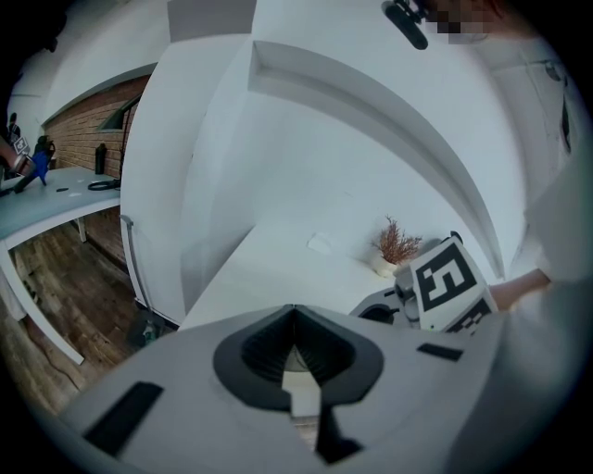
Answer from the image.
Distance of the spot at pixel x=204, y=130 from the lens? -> 0.329 m.
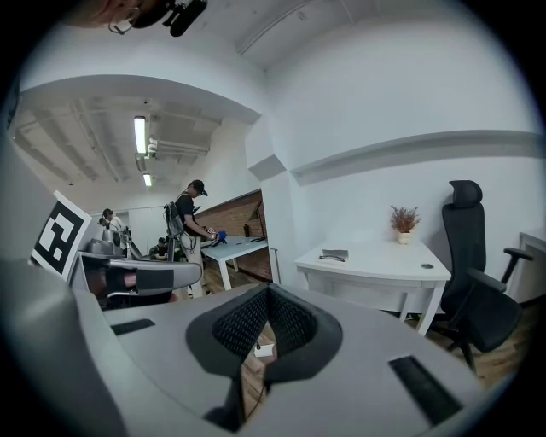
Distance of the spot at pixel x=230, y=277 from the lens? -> 2.184 m.
